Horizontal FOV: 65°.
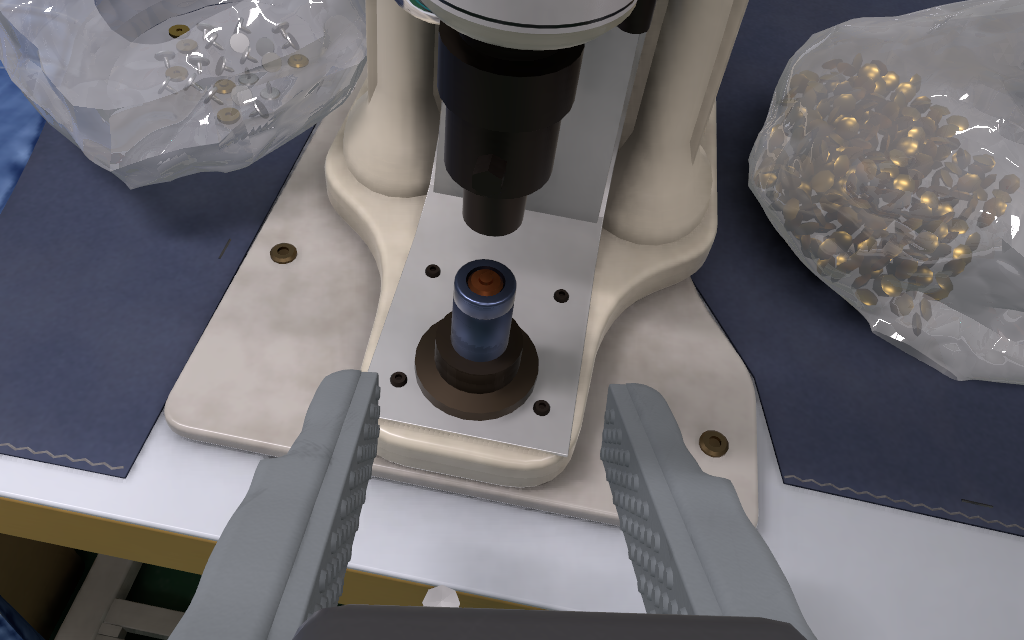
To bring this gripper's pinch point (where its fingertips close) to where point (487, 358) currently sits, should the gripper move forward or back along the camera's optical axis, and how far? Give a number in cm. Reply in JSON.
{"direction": "forward", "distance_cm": 6.6}

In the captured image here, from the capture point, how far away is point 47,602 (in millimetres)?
895

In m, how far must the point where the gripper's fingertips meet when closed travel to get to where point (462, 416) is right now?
0.072

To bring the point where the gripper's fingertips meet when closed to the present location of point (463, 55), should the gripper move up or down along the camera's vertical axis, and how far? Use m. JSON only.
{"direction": "up", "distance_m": 0.069}

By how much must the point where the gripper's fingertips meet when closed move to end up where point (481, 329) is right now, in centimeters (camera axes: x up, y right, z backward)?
(1.7, -0.4, -5.4)

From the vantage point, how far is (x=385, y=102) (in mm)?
286

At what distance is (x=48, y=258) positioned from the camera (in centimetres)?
29.0

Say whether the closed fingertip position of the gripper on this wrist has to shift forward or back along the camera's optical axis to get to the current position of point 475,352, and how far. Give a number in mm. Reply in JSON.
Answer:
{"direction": "forward", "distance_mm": 63}

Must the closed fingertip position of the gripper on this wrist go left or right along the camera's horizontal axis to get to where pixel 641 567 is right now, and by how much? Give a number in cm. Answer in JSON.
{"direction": "right", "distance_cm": 2.4}

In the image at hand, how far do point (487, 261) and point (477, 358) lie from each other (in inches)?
1.14

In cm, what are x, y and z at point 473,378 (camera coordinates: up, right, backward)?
(-1.7, -1.1, -23.3)

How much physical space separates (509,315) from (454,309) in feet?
0.050

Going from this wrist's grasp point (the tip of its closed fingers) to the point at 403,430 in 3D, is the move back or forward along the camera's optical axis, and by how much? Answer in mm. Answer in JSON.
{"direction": "forward", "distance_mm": 69}

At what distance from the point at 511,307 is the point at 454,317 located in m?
0.017

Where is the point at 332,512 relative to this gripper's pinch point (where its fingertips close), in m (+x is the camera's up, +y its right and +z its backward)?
(-0.008, -0.021, 0.053)

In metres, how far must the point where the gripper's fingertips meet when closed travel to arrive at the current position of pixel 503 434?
0.071

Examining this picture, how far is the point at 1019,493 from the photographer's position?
26.8 cm

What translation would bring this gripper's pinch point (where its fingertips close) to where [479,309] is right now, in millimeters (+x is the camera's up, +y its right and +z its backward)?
(22, -5, -48)

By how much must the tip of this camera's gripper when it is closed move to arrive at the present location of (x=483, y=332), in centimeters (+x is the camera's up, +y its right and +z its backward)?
(1.6, -0.4, -5.5)

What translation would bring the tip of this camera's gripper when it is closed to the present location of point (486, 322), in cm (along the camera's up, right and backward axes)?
(1.9, -0.3, -5.2)
